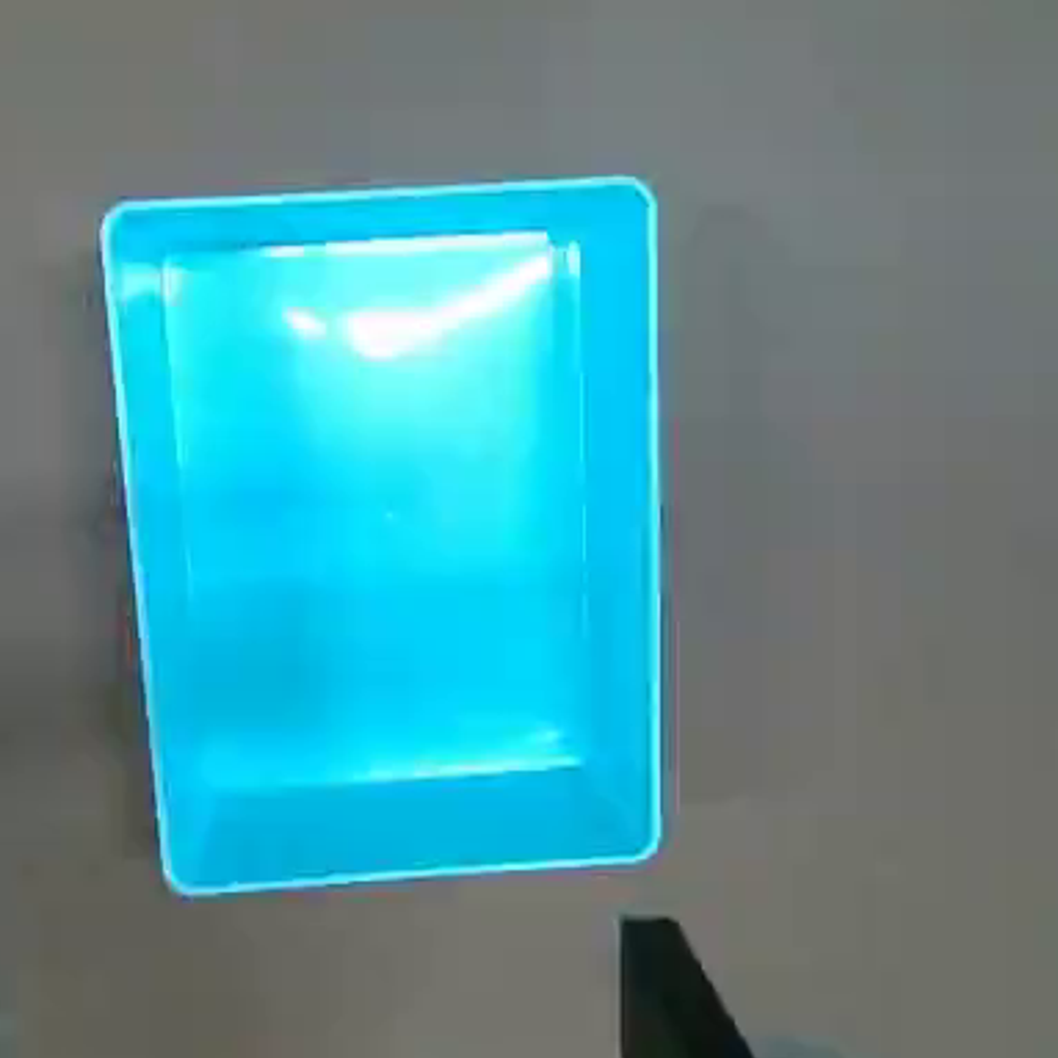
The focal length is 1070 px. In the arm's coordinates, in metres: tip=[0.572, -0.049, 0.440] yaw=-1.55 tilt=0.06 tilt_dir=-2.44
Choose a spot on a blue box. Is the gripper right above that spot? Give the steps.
Blue box: at (385, 537)
Spot straight below the gripper: (332, 528)
Error right in the picture ≈ 0.029 m
Error up in the picture ≈ -0.005 m
Picture right, in the arm's axes = (cos(yaw), sin(yaw)) = (cos(-1.55), sin(-1.55)) = (0.021, -1.000)
Picture up, in the arm's axes = (-sin(yaw), cos(yaw)) = (1.000, 0.021)
Move = error right * picture right + error up * picture up = 0.029 * (0.021, -1.000) + (-0.005) * (1.000, 0.021) = (-0.004, -0.029) m
Target = tip + move = (0.572, -0.049) + (-0.004, -0.029) = (0.568, -0.078) m
Length of the move = sqrt((-0.004)^2 + (-0.029)^2) = 0.029 m
Lined up (within 0.02 m)? 0.029 >= 0.02, so no
